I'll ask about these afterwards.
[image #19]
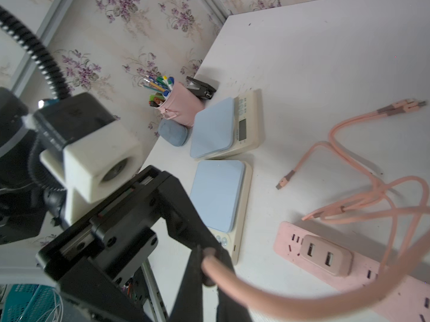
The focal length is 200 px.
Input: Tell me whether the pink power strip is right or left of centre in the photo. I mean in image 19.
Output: right
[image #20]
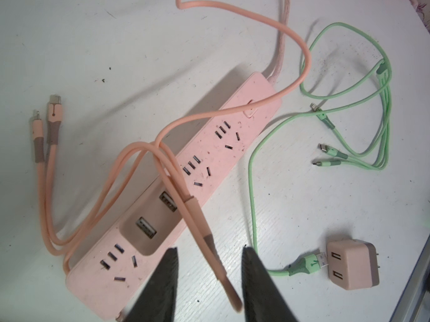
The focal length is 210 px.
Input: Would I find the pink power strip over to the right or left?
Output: left
